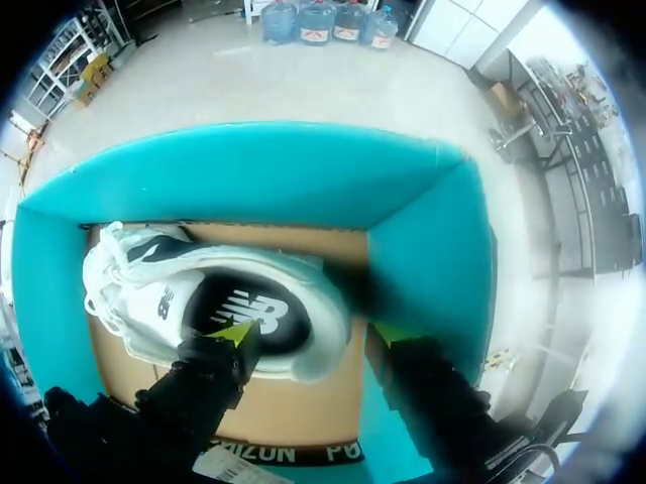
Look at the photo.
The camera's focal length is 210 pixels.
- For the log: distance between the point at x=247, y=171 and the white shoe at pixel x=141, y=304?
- My estimate is 0.111 metres.
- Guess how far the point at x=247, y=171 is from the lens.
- Depth: 0.090 metres.
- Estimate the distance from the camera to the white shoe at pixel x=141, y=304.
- Roughly 0.101 metres from the viewpoint.
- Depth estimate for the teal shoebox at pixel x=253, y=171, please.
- Approximately 0.091 metres.
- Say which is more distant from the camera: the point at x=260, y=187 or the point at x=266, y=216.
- Probably the point at x=266, y=216.
